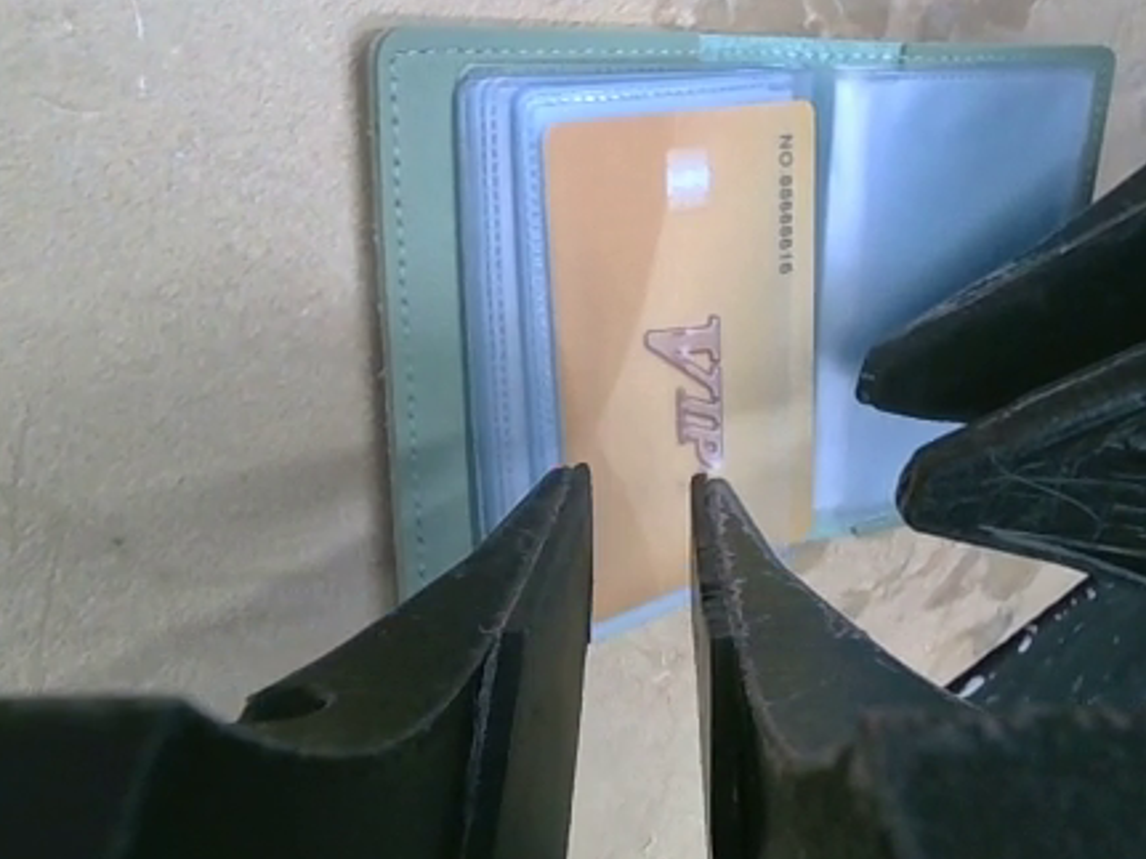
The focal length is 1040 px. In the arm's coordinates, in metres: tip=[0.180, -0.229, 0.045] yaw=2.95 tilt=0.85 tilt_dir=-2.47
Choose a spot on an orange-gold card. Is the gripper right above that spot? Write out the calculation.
Orange-gold card: pixel (682, 214)
Spot straight below the gripper: (534, 435)
Gap right in the image ≈ 0.028 m
Gap up in the image ≈ 0.036 m
Image right, in the arm's axes = (cos(yaw), sin(yaw)) = (cos(2.95), sin(2.95)) = (-0.982, 0.190)
Image up, in the arm's axes = (-sin(yaw), cos(yaw)) = (-0.190, -0.982)
Move = gap right × image right + gap up × image up = 0.028 × (-0.982, 0.190) + 0.036 × (-0.190, -0.982) = (-0.034, -0.030) m
New position = tip + move = (0.180, -0.229) + (-0.034, -0.030) = (0.146, -0.259) m
Length of the move = √((-0.034)² + (-0.030)²) = 0.045 m
Lined up (within 0.02 m)? 0.045 ≥ 0.02, so no
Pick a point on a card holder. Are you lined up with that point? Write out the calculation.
Card holder: pixel (953, 147)
Spot straight below the gripper: (534, 435)
Gap right in the image ≈ 0.093 m
Gap up in the image ≈ 0.045 m
Image right, in the arm's axes = (cos(yaw), sin(yaw)) = (cos(2.95), sin(2.95)) = (-0.982, 0.190)
Image up, in the arm's axes = (-sin(yaw), cos(yaw)) = (-0.190, -0.982)
Move = gap right × image right + gap up × image up = 0.093 × (-0.982, 0.190) + 0.045 × (-0.190, -0.982) = (-0.100, -0.027) m
New position = tip + move = (0.180, -0.229) + (-0.100, -0.027) = (0.080, -0.256) m
Length of the move = √((-0.100)² + (-0.027)²) = 0.104 m
Lined up (within 0.02 m)? 0.104 ≥ 0.02, so no
